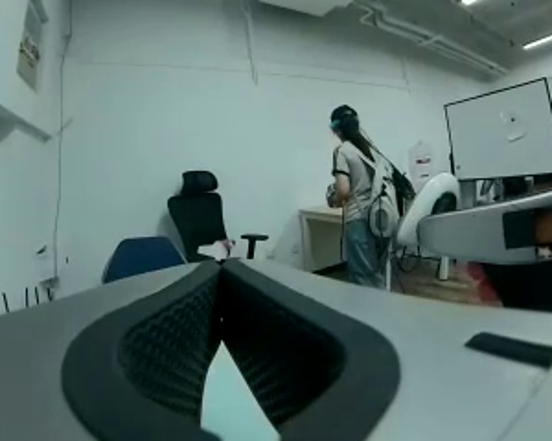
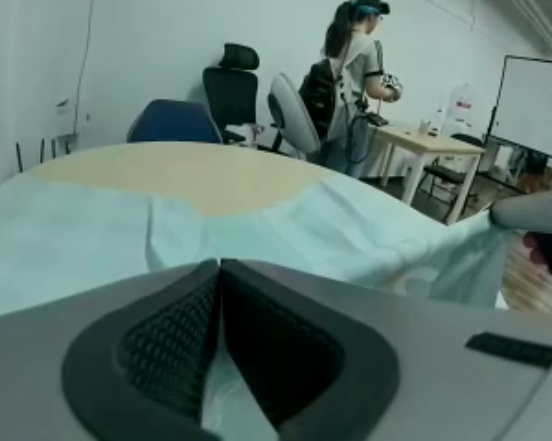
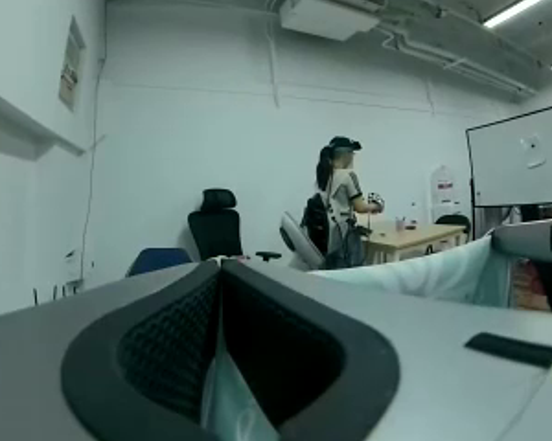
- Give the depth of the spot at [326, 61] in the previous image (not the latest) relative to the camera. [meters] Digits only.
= 1.25
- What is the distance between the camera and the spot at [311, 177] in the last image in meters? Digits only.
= 2.76
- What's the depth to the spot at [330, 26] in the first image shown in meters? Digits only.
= 2.73
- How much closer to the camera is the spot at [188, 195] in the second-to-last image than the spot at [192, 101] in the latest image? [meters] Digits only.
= 1.60
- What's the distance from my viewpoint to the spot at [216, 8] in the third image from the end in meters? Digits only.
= 1.98
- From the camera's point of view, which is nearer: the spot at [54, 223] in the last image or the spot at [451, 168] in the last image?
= spot at [54, 223] in the last image
